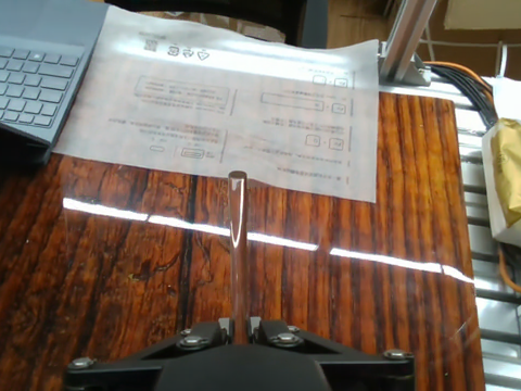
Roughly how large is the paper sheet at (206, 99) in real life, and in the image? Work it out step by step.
Real size ≈ 34.3 cm
Edges: (83, 84), (376, 122)
Size in the image = √((376 - 83)² + (122 - 84)²) = 295 px
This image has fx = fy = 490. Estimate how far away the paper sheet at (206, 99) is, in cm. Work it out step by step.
Distance = focal length · real size / size in the image = 490 · 34.3 / 295 = 57.0 cm
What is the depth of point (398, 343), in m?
0.43
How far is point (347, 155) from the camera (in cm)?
53.7
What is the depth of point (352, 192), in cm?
51.2
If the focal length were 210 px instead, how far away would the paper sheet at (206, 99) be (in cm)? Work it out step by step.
Distance = focal length · real size / size in the image = 210 · 34.3 / 295 = 24.4 cm
